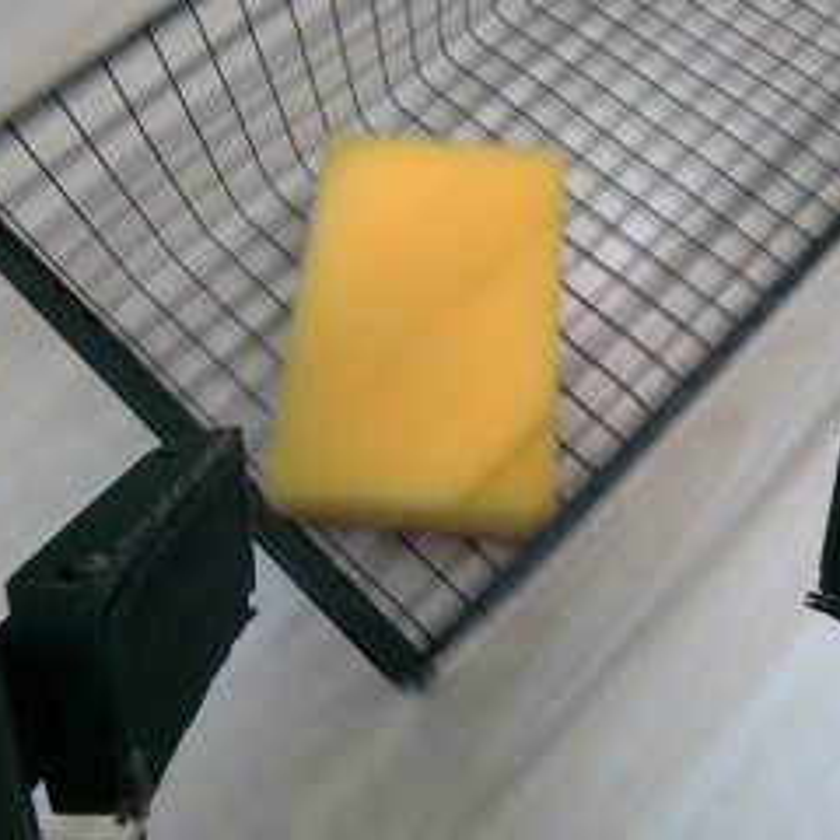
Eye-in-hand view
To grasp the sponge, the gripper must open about 6.9 centimetres.
